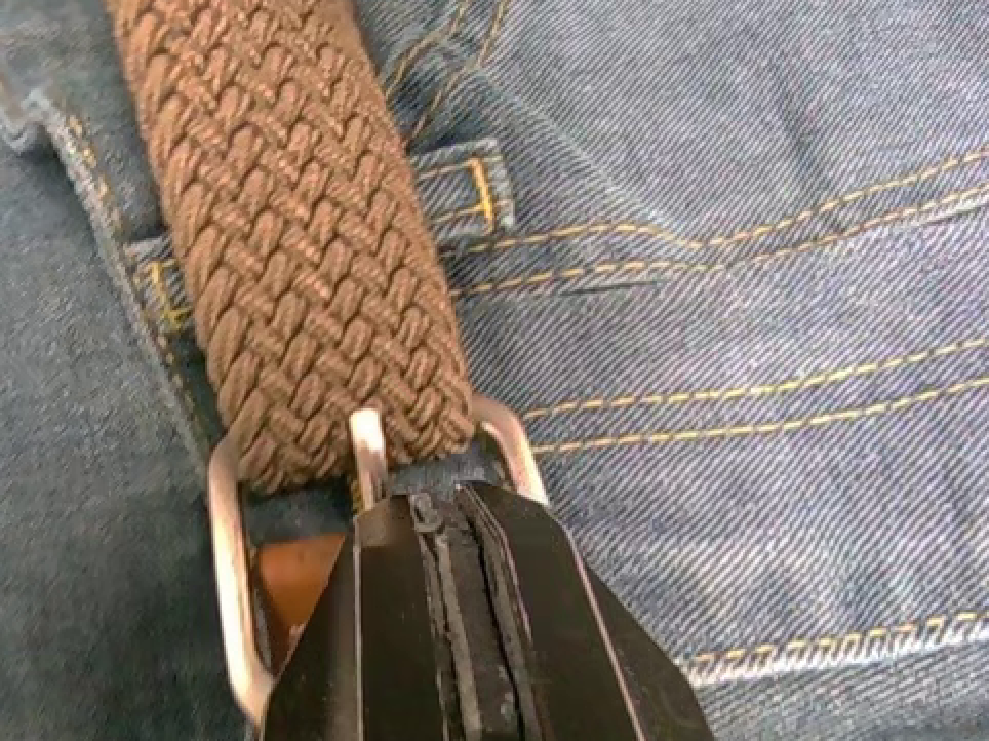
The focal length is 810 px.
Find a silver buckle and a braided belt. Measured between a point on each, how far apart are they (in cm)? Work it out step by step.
Silver buckle: at (251, 680), depth ≈ 8.8 cm
Braided belt: at (314, 282), depth ≈ 9.4 cm
Difference in the image plane ≈ 4.5 cm
Depth difference = 9.4 − 8.8 = 0.6 cm
Straight-line distance = √(difference in the image plane² + depth difference²) = √(4.5² + 0.6²) = 4.5 cm
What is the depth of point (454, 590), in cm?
7.1
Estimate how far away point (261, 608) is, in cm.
9.4
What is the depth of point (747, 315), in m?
0.122
